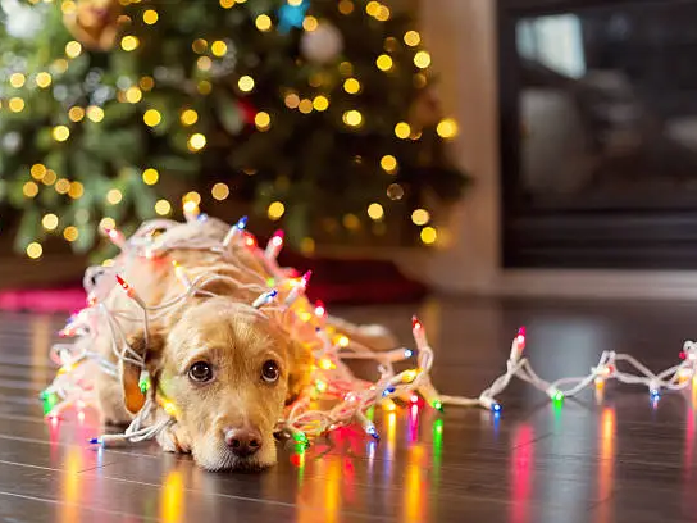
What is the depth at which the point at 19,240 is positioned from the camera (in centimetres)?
400

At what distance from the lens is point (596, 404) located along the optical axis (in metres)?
1.90

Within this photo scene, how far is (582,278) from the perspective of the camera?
4499mm

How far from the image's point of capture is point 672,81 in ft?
14.2

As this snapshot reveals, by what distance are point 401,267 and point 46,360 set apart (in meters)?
2.53

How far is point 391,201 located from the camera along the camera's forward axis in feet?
13.9

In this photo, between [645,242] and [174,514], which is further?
[645,242]

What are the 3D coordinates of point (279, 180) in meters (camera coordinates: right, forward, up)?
(-0.25, 4.07, 0.29)

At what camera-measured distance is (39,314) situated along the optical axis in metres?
3.79

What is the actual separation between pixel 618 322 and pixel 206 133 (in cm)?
155

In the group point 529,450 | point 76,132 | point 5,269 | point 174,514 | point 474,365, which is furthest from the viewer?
point 5,269

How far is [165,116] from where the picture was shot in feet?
12.6

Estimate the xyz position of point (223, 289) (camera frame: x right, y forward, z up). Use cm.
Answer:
(-19, 173, -4)

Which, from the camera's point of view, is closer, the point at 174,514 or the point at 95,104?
the point at 174,514

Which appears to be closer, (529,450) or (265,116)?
(529,450)

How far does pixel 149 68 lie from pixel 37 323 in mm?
978

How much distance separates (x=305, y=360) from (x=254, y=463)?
25cm

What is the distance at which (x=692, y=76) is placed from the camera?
429cm

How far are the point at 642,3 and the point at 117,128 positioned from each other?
6.74 ft

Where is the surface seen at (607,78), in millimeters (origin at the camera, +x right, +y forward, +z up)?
(1025, 4455, 722)

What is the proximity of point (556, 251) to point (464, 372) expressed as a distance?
92.0 inches

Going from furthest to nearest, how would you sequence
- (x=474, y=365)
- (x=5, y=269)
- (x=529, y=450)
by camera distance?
(x=5, y=269), (x=474, y=365), (x=529, y=450)

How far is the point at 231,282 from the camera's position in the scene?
174cm
